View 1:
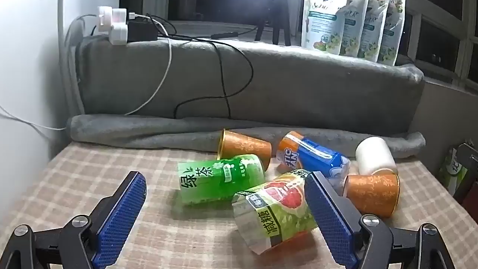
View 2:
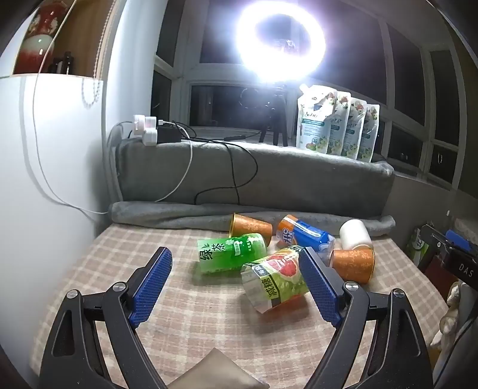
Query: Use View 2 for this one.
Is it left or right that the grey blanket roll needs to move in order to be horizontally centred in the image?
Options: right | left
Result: right
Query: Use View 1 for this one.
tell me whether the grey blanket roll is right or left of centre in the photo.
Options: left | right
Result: left
